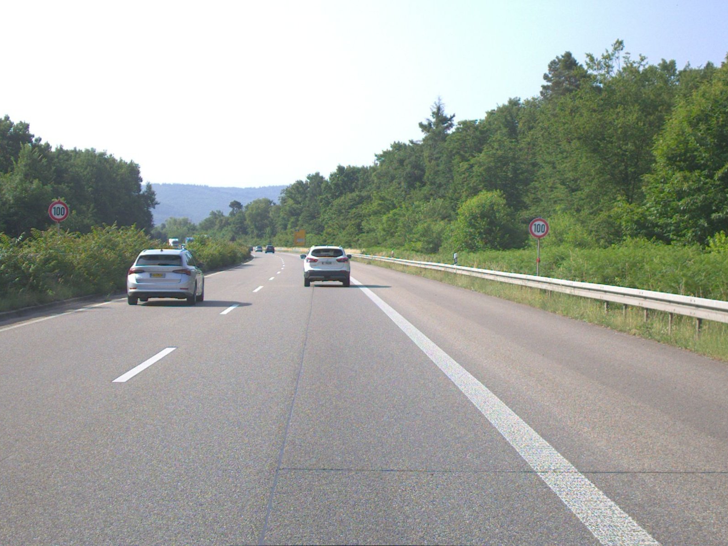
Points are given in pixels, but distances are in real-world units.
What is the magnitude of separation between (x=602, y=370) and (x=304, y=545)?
39.9 feet

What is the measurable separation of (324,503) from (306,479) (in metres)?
1.02

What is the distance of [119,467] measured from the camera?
35.5ft

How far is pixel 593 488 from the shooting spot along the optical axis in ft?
33.0

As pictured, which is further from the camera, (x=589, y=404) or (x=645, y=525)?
(x=589, y=404)

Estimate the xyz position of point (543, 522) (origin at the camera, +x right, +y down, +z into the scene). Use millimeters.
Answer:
(1014, 1398, 8808)

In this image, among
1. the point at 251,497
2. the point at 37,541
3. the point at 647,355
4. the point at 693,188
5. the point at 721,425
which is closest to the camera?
the point at 37,541

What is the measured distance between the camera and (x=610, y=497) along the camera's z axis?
9.74m

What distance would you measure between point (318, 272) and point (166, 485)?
160 ft

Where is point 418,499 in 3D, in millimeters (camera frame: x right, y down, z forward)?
(340, 1392, 9644)

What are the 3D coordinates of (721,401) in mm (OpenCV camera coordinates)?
(3631, 1292, 15855)

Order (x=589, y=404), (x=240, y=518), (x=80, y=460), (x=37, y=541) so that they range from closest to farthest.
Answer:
(x=37, y=541)
(x=240, y=518)
(x=80, y=460)
(x=589, y=404)

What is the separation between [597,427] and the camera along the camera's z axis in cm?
1340

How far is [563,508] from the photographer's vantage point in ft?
30.4

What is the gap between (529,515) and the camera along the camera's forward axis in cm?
903

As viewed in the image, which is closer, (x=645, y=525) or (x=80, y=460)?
(x=645, y=525)

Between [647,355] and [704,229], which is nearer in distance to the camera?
[647,355]

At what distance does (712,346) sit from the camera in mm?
22935

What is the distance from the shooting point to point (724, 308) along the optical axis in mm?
23566

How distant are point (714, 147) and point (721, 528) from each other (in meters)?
47.4

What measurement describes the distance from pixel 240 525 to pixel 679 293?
21.7m

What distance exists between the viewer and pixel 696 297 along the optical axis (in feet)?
83.0

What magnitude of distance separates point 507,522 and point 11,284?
2779 cm
